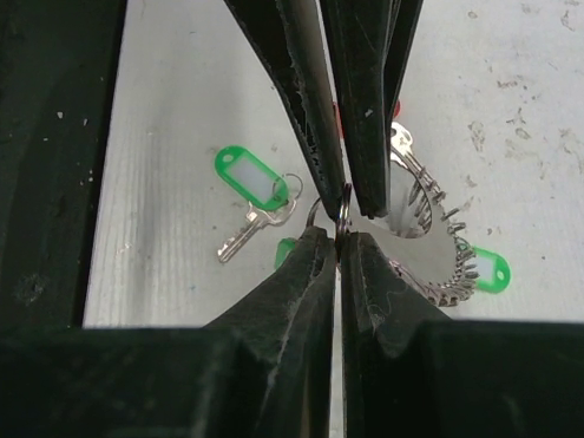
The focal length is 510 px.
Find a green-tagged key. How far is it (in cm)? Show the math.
Pixel: (258, 184)
Edge pixels: (219, 152), (284, 204)
Apparent size = sqrt((284 - 219)**2 + (204 - 152)**2) = 83 px
Actual size ~ 4.9 cm
Distance from the camera = focal length * actual size / apparent size = 510 * 4.9 / 83 = 30.1 cm
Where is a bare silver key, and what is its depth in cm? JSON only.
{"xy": [262, 217], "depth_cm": 28.9}
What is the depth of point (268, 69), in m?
0.122
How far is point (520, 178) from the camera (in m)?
0.327
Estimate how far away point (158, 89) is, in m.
0.311
